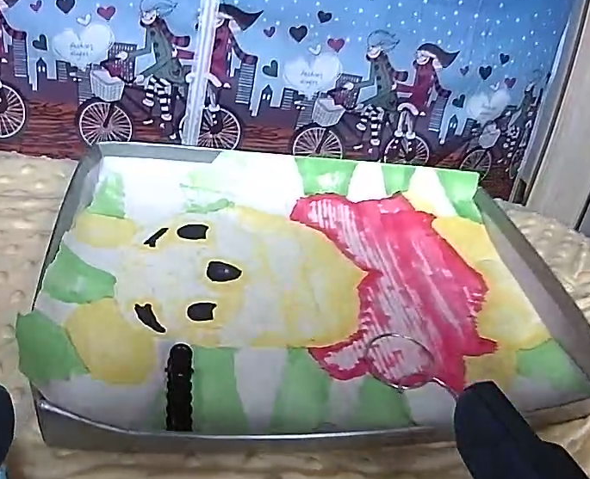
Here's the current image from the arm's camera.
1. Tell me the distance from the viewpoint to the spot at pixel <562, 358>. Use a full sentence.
Relative to the camera, the spot at pixel <562, 358> sits at a depth of 34.4 cm.
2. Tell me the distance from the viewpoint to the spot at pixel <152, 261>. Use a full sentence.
Relative to the camera, the spot at pixel <152, 261> sits at a depth of 33.9 cm.
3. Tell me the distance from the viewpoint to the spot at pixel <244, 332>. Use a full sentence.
Relative to the camera, the spot at pixel <244, 332> sits at a depth of 30.6 cm.
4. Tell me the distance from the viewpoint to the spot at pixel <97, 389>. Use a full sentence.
Relative to the camera, the spot at pixel <97, 389> sits at a depth of 24.3 cm.
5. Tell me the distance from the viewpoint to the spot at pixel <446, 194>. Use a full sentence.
Relative to the camera, the spot at pixel <446, 194> sits at a depth of 46.9 cm.
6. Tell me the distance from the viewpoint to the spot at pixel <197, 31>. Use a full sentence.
Relative to the camera, the spot at pixel <197, 31> sits at a depth of 78.6 cm.
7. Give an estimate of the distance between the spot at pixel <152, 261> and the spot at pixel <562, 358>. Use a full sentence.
The direct distance between the spot at pixel <152, 261> and the spot at pixel <562, 358> works out to 29.8 cm.
